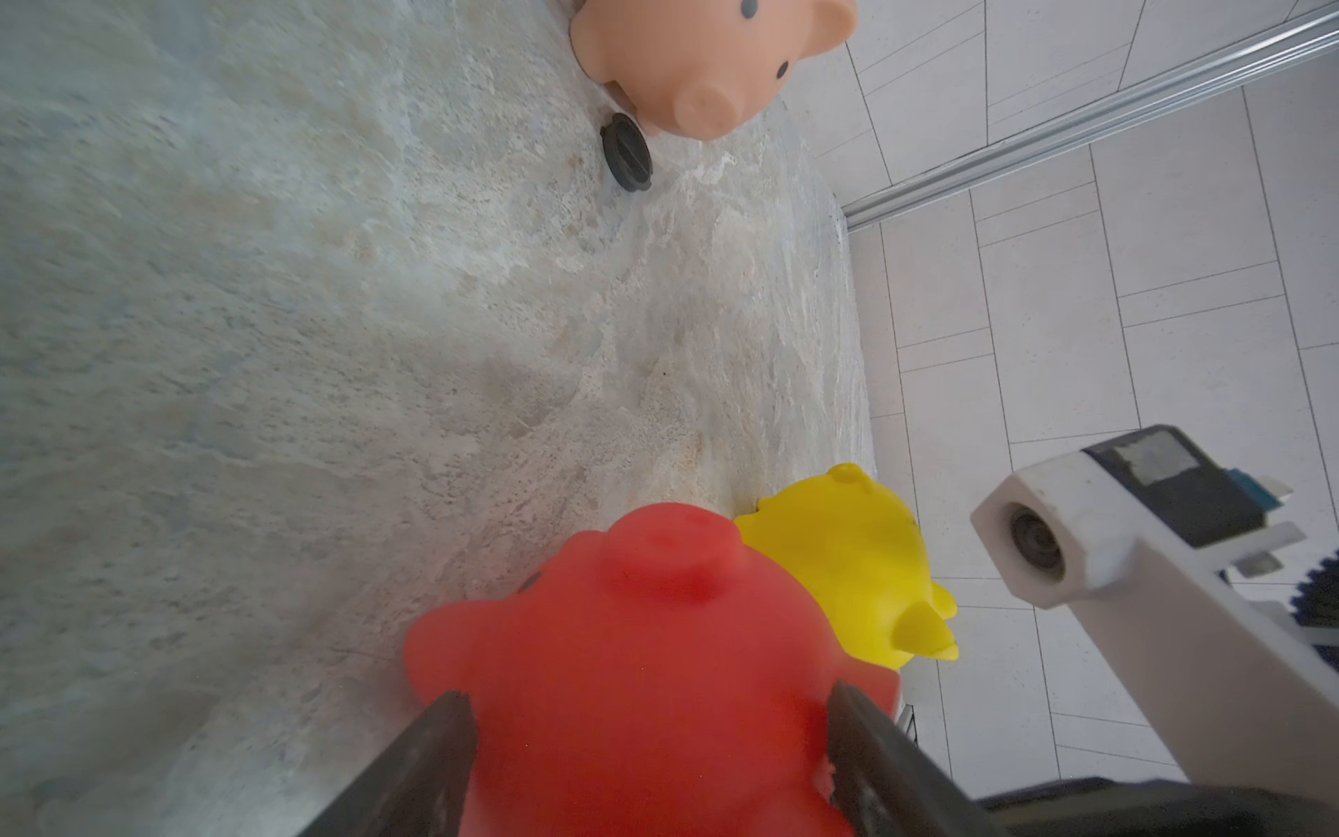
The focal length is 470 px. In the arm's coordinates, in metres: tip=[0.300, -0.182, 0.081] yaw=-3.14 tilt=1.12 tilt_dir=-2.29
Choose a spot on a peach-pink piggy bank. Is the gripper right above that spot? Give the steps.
Peach-pink piggy bank: pixel (696, 51)
Where the gripper would land: (648, 704)
Error right in the picture: about 0.044 m
Error up in the picture: about 0.220 m
Picture right, in the arm's axes = (cos(yaw), sin(yaw)) = (cos(-3.14), sin(-3.14)) = (-1.000, -0.002)
Picture up, in the arm's axes = (-sin(yaw), cos(yaw)) = (0.002, -1.000)
Move = error right * picture right + error up * picture up = 0.044 * (-1.000, -0.002) + 0.220 * (0.002, -1.000) = (-0.044, -0.220) m
Goal = tip + move = (0.300, -0.182) + (-0.044, -0.220) = (0.256, -0.402) m
Length of the move = sqrt((-0.044)^2 + (-0.220)^2) = 0.224 m
Lined up (within 0.02 m)? 0.224 >= 0.02, so no
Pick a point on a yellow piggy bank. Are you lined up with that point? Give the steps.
Yellow piggy bank: pixel (848, 559)
Where the gripper would land: (648, 704)
Error right in the picture: about 0.191 m
Error up in the picture: about 0.033 m
Picture right, in the arm's axes = (cos(yaw), sin(yaw)) = (cos(-3.14), sin(-3.14)) = (-1.000, -0.002)
Picture up, in the arm's axes = (-sin(yaw), cos(yaw)) = (0.002, -1.000)
Move = error right * picture right + error up * picture up = 0.191 * (-1.000, -0.002) + 0.033 * (0.002, -1.000) = (-0.191, -0.033) m
Goal = tip + move = (0.300, -0.182) + (-0.191, -0.033) = (0.109, -0.215) m
Length of the move = sqrt((-0.191)^2 + (-0.033)^2) = 0.194 m
Lined up (within 0.02 m)? 0.194 >= 0.02, so no
